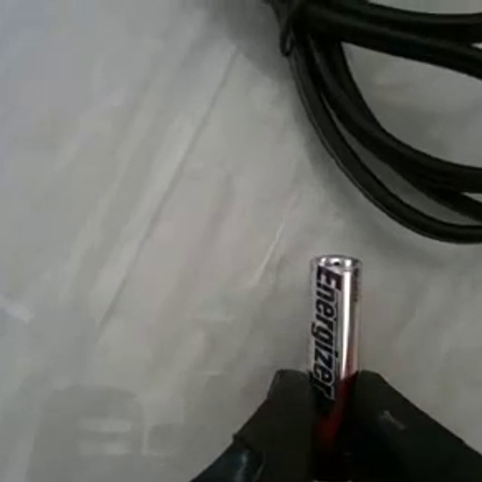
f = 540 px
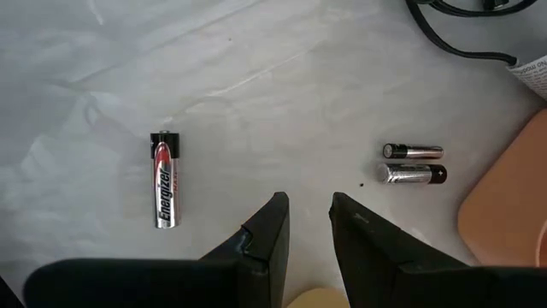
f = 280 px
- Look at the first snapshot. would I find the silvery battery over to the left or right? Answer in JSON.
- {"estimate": "right"}
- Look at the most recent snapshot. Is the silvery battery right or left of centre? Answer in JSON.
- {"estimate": "left"}
